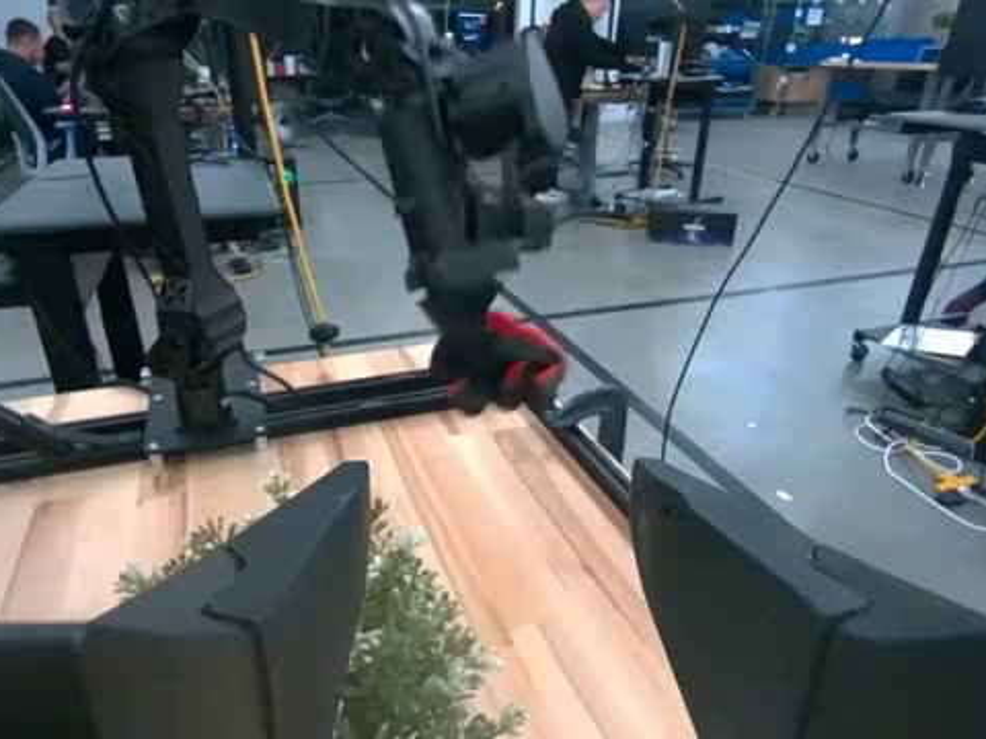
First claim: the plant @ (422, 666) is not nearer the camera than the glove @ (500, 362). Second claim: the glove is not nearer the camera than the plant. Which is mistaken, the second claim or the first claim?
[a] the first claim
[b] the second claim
[a]
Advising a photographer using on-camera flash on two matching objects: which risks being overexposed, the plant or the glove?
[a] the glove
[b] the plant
[b]
